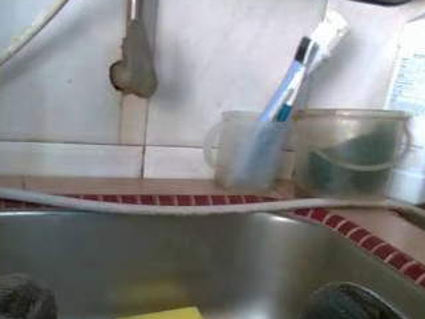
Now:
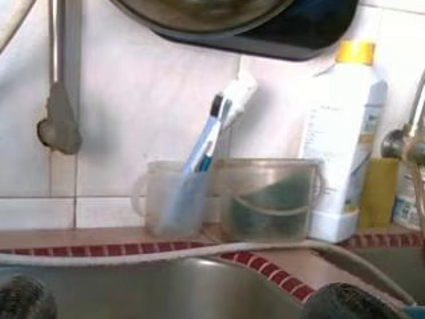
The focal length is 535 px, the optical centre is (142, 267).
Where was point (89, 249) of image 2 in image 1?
[158, 198]
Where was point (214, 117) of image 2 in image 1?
[299, 62]
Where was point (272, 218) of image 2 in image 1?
[353, 173]
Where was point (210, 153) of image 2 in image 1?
[290, 102]
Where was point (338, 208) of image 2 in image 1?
[423, 167]
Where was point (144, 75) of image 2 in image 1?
[223, 16]
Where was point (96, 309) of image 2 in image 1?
[162, 259]
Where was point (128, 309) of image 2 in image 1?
[194, 261]
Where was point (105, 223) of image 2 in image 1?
[173, 174]
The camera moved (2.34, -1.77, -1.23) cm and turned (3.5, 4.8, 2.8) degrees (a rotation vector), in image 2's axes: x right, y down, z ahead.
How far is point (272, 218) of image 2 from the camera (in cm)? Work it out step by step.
In image 1: (353, 173)
Lens distortion: small
Corrected for the turn = (353, 173) rotated by (-3.5, -4.8, -2.8) degrees = (297, 200)
Shift in x = 297 − 272 = 25 px
Pixels from centre = 297 − 142 = 155 px
Depth = (focal length × move right − pixels from centre × move ahead) ÷ shift = (535 × 2.34 − 155 × (-1.23)) ÷ 25 = (1251.9 − (-190.65)) ÷ 25 = 1442.55 ÷ 25 = 57.7 cm
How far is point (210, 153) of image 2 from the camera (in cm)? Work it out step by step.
In image 1: (290, 102)
Lens distortion: small
Corrected for the turn = (290, 102) rotated by (-3.5, -4.8, -2.8) degrees = (234, 134)
Shift in x = 234 − 210 = 24 px
Pixels from centre = 234 − 142 = 92 px
Depth = (focal length × move right − pixels from centre × move ahead) ÷ shift = (535 × 2.34 − 92 × (-1.23)) ÷ 24 = (1251.9 − (-113.16)) ÷ 24 = 1365.06 ÷ 24 = 56.9 cm
